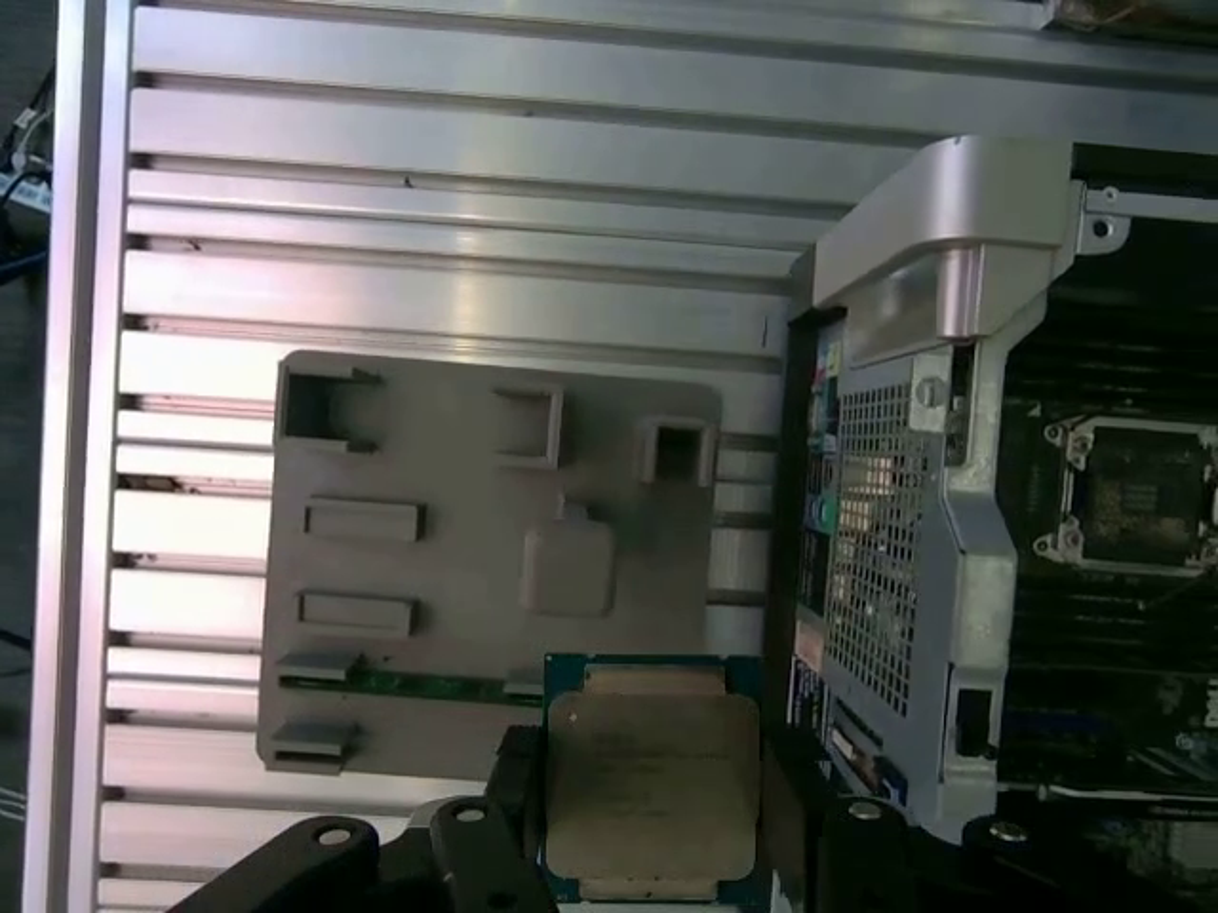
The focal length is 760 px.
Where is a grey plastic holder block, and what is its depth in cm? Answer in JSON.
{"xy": [480, 518], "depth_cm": 37.2}
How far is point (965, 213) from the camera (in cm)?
21.3
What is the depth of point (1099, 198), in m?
0.213
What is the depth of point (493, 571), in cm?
37.4
